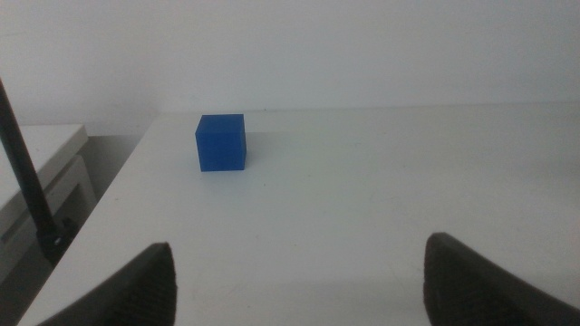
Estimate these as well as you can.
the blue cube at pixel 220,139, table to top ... 0.054 m
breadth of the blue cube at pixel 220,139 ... 0.055 m
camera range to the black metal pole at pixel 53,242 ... 0.476 m
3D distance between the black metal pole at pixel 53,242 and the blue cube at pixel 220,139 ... 0.227 m
